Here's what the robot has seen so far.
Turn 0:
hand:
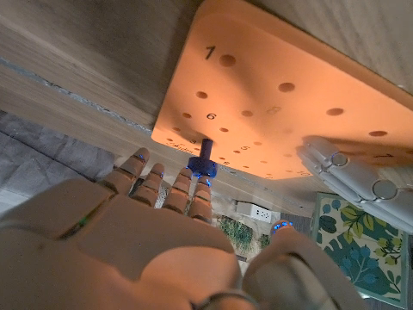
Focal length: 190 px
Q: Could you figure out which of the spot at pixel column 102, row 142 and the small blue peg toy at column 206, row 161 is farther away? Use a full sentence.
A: Checking the spot at pixel column 102, row 142 against the small blue peg toy at column 206, row 161, the farther from the camera turns out to be the spot at pixel column 102, row 142.
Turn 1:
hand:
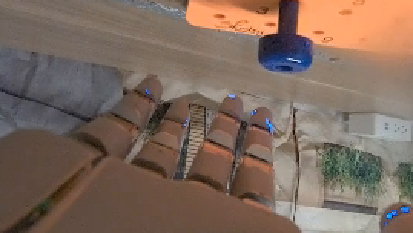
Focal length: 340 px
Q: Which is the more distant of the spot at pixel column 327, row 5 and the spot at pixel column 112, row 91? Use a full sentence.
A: Between the spot at pixel column 327, row 5 and the spot at pixel column 112, row 91, the object deeper in the scene is the spot at pixel column 112, row 91.
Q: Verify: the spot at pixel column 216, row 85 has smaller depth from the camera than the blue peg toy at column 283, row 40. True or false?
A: False
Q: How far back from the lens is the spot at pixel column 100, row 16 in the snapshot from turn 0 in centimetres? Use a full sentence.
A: Measured from the camera, the spot at pixel column 100, row 16 in the snapshot from turn 0 is 8.1 cm away.
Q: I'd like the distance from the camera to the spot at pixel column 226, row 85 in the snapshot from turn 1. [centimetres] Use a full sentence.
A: In camera coordinates, the spot at pixel column 226, row 85 in the snapshot from turn 1 has a depth of 55.7 cm.
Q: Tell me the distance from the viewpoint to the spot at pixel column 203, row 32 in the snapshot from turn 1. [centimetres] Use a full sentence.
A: The range from the camera to the spot at pixel column 203, row 32 in the snapshot from turn 1 is 32.0 cm.
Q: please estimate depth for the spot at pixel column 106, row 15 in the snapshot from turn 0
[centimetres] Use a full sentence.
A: Looking through the camera, the spot at pixel column 106, row 15 in the snapshot from turn 0 is about 8.0 cm away.
